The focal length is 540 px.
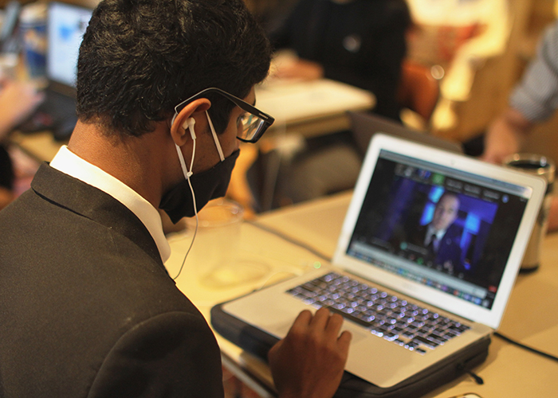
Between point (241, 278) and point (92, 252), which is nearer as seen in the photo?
point (92, 252)

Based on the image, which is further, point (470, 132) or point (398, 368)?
point (470, 132)

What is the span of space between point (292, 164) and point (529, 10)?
8.83 ft

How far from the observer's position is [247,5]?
0.73 m

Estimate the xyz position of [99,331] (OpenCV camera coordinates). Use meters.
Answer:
(-0.18, 0.13, 0.54)

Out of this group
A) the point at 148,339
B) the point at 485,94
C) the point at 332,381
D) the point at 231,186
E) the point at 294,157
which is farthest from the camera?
the point at 485,94

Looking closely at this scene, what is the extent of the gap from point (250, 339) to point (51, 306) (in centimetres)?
36

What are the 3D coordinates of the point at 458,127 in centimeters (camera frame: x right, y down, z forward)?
(109, -43, 325)

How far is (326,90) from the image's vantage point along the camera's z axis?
247 cm

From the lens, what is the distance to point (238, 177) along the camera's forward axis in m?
2.98

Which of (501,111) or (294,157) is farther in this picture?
(501,111)

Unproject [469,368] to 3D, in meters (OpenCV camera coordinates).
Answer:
(0.29, 0.26, 0.81)

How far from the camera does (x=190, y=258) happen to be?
1.17 m

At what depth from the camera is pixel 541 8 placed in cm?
385

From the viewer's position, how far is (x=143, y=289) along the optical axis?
570 millimetres

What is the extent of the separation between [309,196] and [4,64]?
4.52 feet

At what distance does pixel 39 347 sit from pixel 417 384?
49cm

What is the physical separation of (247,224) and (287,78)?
1.38m

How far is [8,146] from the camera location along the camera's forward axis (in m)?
1.92

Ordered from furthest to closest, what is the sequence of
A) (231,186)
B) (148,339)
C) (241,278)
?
(231,186) → (241,278) → (148,339)

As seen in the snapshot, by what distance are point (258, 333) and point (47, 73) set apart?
191cm

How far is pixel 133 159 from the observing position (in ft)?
2.15

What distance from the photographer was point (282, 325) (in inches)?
34.5
